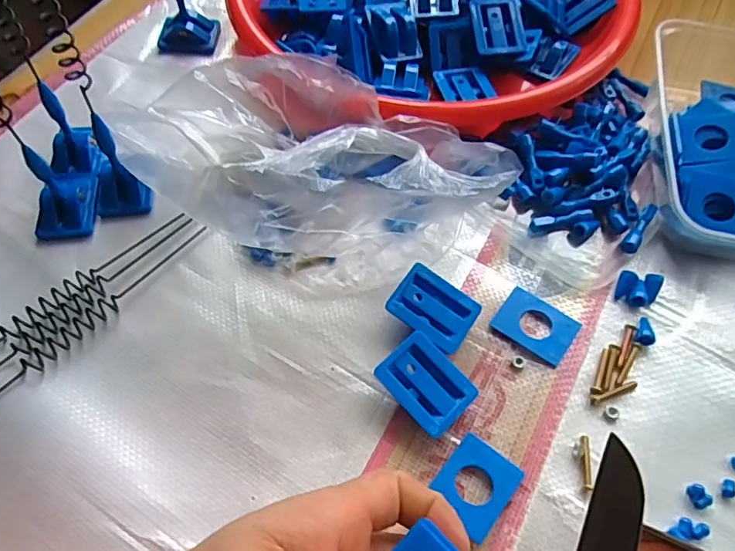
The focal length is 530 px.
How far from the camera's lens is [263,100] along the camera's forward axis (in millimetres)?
318

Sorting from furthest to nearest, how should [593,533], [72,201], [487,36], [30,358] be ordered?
[487,36]
[72,201]
[30,358]
[593,533]

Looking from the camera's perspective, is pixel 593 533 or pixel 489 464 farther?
pixel 489 464

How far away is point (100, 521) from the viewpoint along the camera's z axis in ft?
0.773

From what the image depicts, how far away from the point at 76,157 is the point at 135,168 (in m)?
0.058

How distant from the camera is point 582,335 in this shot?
0.985 feet

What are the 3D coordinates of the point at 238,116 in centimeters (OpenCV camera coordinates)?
(-7.4, -9.2, 29.8)

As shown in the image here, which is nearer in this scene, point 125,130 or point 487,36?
point 125,130

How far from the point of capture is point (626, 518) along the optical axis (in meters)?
0.159

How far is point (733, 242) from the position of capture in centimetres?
31.3

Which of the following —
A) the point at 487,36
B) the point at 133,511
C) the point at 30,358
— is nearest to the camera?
the point at 133,511

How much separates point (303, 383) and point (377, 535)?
0.091 m

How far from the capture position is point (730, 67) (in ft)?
1.366

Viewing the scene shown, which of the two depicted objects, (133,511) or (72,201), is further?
(72,201)

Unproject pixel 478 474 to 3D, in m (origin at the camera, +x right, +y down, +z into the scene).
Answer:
(0.053, 0.097, 0.261)

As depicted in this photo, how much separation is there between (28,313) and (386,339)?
7.97 inches

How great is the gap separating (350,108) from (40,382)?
0.232 metres

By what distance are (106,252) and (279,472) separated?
0.563 ft

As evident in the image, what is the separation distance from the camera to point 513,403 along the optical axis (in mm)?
280

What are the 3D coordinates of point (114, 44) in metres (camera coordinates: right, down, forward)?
(-0.204, -0.186, 0.411)

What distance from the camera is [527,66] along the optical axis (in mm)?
396

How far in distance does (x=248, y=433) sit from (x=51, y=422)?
3.97 inches

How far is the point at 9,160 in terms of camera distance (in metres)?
0.337
